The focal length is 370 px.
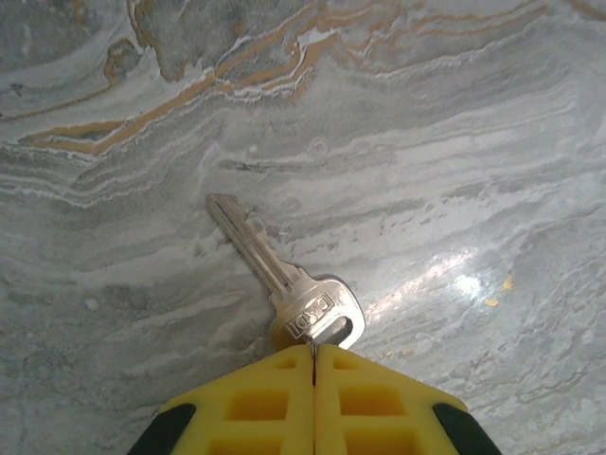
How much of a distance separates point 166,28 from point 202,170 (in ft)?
0.109

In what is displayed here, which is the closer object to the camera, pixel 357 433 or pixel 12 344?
pixel 357 433

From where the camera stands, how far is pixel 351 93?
0.096m

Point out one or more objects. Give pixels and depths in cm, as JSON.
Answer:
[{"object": "silver key", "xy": [295, 297], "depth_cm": 9.8}, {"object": "marble counter", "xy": [454, 142], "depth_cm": 10.4}]

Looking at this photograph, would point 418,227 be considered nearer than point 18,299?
No

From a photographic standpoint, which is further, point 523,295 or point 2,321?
point 523,295

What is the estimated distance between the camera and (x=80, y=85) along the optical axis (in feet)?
0.270

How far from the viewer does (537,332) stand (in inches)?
4.64

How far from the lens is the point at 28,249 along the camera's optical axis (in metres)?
0.083

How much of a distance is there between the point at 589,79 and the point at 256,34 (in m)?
0.101

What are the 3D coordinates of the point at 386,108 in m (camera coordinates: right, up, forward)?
(0.021, 0.032, 0.099)

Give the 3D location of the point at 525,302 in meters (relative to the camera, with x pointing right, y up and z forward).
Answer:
(0.068, -0.023, 0.116)

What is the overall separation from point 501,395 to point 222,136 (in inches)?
4.52

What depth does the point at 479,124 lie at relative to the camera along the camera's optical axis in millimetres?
106

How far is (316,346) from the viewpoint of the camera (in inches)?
3.55

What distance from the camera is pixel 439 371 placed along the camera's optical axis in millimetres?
111

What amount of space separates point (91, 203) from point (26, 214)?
0.045 feet

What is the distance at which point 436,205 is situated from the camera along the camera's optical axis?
10.5cm
